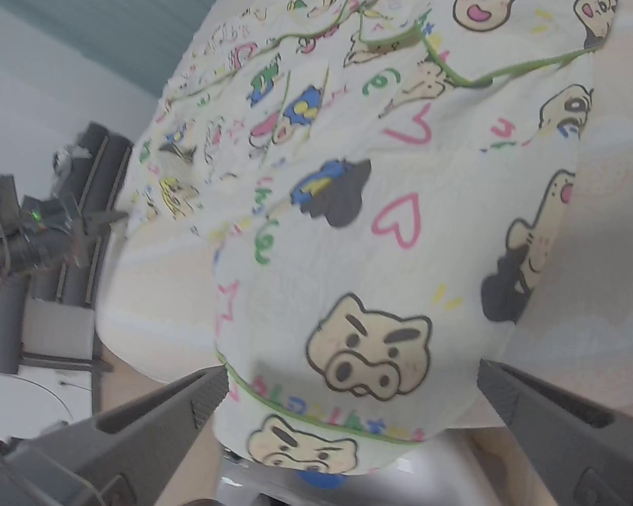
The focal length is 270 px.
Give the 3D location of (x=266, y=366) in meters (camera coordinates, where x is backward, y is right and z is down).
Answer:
(-0.105, -0.021, 0.046)

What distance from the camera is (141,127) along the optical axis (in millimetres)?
1722

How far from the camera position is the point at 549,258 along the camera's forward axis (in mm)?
74

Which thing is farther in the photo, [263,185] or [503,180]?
[263,185]

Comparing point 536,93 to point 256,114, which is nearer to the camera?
point 536,93

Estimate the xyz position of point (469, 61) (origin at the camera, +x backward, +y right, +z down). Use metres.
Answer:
(-0.091, 0.068, -0.087)

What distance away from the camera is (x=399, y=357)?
91mm

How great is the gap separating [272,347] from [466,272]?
0.266 ft

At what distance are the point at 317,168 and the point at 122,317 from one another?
1.015ft

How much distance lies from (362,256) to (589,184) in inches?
3.71

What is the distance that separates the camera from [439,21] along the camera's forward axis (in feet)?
0.308

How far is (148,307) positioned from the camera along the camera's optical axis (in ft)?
0.793

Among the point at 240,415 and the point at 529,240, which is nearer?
the point at 529,240

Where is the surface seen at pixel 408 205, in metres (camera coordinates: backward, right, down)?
(-0.098, 0.035, -0.018)

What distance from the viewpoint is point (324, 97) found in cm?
16.2

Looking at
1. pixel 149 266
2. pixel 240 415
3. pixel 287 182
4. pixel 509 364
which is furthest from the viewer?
pixel 149 266

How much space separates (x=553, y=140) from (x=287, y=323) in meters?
0.134

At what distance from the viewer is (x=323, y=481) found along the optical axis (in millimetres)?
274

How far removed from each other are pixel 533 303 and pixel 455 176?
0.056 metres

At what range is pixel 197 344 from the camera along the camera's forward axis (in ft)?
0.587

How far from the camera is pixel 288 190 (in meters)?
0.142

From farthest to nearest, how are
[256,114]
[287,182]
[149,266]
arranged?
[149,266] → [256,114] → [287,182]
